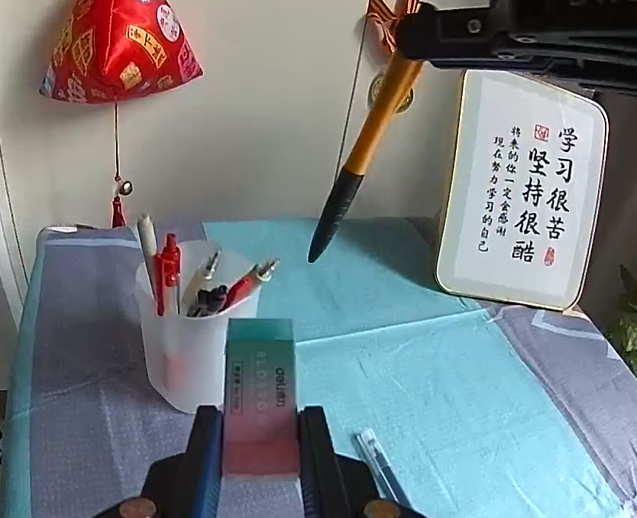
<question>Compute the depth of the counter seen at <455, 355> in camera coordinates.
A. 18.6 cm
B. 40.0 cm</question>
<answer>B. 40.0 cm</answer>
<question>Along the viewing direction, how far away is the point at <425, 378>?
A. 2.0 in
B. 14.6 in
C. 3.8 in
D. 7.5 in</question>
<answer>B. 14.6 in</answer>
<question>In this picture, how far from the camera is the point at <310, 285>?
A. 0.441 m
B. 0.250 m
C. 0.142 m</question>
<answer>A. 0.441 m</answer>
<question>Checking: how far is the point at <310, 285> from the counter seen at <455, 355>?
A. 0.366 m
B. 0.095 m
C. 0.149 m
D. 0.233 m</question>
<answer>C. 0.149 m</answer>
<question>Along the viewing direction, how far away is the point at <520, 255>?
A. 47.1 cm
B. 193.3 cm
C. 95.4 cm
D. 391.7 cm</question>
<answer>A. 47.1 cm</answer>
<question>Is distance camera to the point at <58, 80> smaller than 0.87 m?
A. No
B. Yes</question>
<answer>B. Yes</answer>
